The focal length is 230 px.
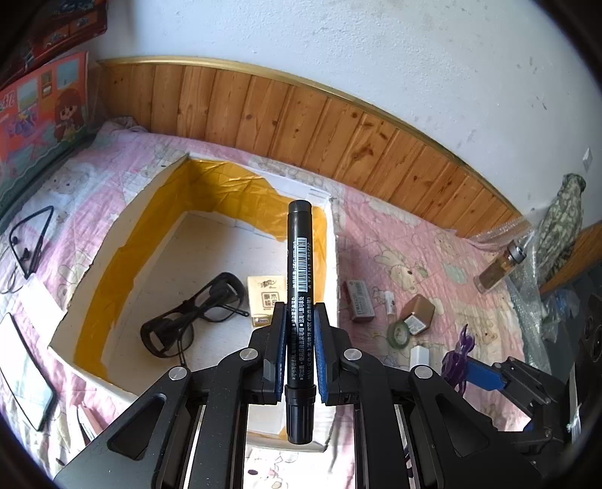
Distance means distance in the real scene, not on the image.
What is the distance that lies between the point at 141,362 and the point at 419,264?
21.90 inches

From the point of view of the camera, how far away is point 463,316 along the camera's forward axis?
0.429m

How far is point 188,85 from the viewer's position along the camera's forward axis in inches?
16.57

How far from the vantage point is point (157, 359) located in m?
0.211

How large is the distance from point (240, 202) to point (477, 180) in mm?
680

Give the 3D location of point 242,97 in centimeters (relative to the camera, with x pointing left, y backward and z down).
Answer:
(13.1, -45.3, -35.8)

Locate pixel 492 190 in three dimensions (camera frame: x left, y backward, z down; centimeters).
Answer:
(-63.5, -54.0, -19.3)

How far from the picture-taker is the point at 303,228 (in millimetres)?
126

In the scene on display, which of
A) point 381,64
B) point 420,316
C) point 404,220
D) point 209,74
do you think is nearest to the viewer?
point 420,316

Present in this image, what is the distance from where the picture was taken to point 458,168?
520mm

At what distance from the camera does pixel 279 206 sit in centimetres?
34.4

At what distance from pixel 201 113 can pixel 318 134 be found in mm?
306

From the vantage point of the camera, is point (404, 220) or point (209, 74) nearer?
point (209, 74)

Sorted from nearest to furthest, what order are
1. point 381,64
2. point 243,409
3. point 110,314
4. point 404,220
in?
point 243,409 < point 110,314 < point 381,64 < point 404,220

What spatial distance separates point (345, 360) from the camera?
0.250 feet

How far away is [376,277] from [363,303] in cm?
8.6

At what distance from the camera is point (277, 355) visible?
0.079 metres

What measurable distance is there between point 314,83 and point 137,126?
1.622 ft

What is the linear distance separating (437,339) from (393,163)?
44.0cm

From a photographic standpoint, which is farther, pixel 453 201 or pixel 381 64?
pixel 453 201

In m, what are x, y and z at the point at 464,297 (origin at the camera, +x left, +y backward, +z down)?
(-0.431, -0.478, 0.124)

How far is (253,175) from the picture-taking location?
311 mm
